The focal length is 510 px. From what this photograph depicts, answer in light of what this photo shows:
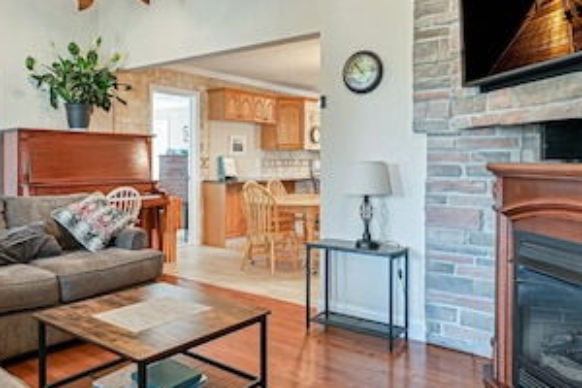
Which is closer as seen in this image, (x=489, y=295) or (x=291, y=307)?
(x=489, y=295)

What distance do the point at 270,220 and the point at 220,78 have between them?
8.93ft

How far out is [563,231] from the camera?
7.10 feet

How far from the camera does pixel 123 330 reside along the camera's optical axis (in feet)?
6.66

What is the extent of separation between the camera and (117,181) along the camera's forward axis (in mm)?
4988

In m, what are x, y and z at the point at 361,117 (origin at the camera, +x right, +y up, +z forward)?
(0.45, 0.54, 3.58)

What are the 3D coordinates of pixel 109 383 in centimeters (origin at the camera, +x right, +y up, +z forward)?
(-80, -81, 219)

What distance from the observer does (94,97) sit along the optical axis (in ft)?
15.7

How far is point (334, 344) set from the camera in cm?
325

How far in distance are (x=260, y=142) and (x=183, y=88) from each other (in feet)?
5.91

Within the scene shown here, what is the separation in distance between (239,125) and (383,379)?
5169mm

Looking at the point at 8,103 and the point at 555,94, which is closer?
the point at 555,94

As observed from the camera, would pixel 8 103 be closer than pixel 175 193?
Yes

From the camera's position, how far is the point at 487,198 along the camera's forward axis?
312cm

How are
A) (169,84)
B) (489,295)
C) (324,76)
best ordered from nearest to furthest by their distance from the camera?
1. (489,295)
2. (324,76)
3. (169,84)

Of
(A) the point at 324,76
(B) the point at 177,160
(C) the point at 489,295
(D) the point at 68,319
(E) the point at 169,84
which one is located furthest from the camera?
(B) the point at 177,160

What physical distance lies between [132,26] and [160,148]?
3097mm

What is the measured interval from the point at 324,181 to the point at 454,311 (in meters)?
1.19

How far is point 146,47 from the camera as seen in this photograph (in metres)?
4.80

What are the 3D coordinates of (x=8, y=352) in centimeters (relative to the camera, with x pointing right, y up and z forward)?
(-153, -85, 265)

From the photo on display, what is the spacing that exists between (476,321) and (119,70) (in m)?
3.89

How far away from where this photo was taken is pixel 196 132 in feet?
21.8

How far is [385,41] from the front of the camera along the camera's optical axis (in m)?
3.44
